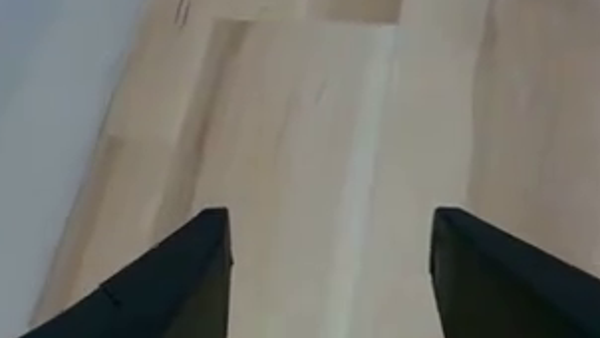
Q: does the camera sit more than 17 centimetres from the spot at pixel column 138, row 177
Yes or no?
A: Yes
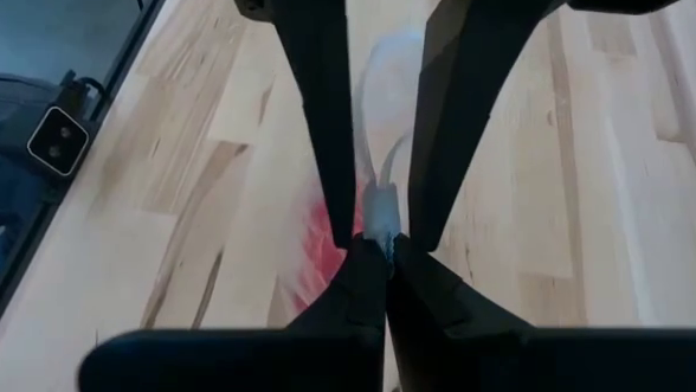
Q: does the camera sit more than 20 centimetres from the spot at pixel column 36, row 301
Yes or no?
A: Yes
